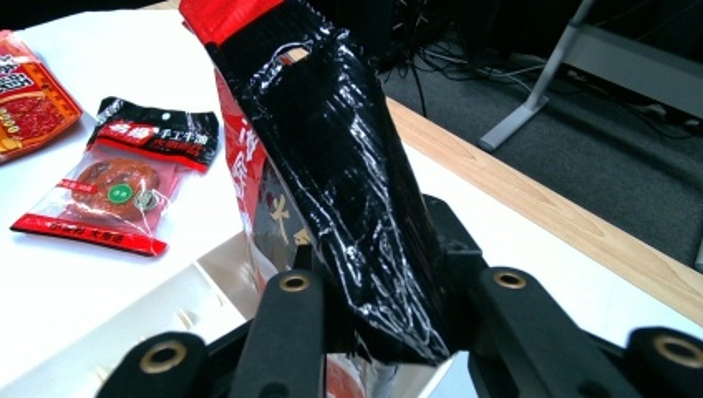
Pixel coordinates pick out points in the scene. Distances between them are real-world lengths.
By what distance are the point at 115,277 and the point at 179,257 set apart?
0.044 meters

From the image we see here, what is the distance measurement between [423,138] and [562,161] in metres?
1.251

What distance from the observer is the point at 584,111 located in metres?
1.637

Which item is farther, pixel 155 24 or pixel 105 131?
pixel 155 24

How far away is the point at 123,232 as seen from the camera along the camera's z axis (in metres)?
0.267

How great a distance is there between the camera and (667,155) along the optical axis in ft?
4.887

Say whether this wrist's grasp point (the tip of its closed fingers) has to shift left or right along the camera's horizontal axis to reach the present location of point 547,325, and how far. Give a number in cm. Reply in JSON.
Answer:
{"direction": "right", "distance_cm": 2.3}

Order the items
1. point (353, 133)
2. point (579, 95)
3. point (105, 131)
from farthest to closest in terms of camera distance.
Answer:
point (579, 95) > point (105, 131) > point (353, 133)

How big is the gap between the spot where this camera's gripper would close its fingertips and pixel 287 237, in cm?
3.7

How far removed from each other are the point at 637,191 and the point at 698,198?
23.0cm

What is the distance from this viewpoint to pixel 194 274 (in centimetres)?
21.8

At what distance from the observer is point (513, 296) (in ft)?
0.218

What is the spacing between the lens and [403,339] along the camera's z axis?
0.067 m

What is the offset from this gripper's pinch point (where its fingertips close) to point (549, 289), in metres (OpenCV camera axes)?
(0.147, 0.064, 0.169)

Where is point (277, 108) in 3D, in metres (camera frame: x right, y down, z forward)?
(-0.017, -0.021, 0.084)

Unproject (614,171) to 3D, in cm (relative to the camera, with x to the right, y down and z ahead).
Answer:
(102.5, -10.6, 139.2)

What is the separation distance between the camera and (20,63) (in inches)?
15.33

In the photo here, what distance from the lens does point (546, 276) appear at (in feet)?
0.947

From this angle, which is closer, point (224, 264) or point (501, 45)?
point (224, 264)

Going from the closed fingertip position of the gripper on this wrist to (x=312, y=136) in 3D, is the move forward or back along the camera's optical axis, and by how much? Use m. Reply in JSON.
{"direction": "back", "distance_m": 0.032}

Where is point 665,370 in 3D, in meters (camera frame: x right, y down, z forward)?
(0.046, 0.025, 0.052)

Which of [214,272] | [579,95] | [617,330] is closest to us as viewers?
[214,272]

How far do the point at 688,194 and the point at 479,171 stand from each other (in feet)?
4.889

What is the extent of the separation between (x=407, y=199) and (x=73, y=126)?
0.400 metres

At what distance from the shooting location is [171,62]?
435 mm

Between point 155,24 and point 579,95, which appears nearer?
point 155,24
